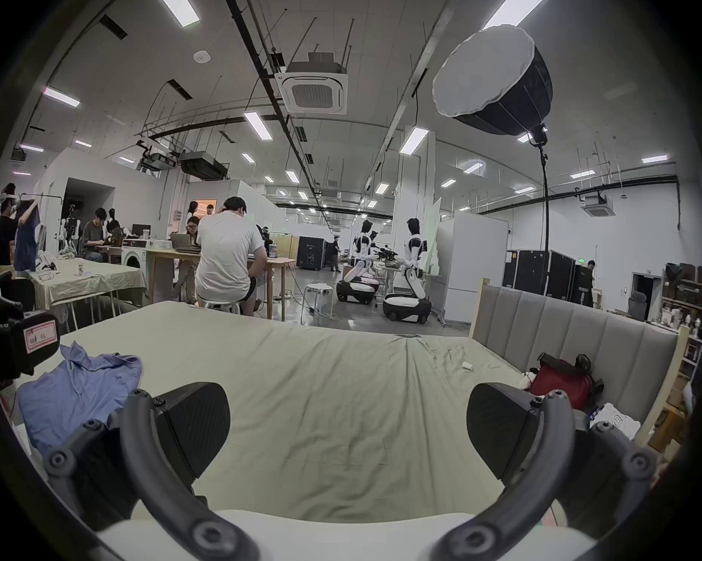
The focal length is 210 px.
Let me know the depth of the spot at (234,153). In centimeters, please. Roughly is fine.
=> 640 cm
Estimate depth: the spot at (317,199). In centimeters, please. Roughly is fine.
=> 796 cm
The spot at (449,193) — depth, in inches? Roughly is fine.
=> 287 in
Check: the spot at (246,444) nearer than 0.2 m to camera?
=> No
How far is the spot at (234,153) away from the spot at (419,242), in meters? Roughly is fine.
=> 7.72 m
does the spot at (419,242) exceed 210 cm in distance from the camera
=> Yes
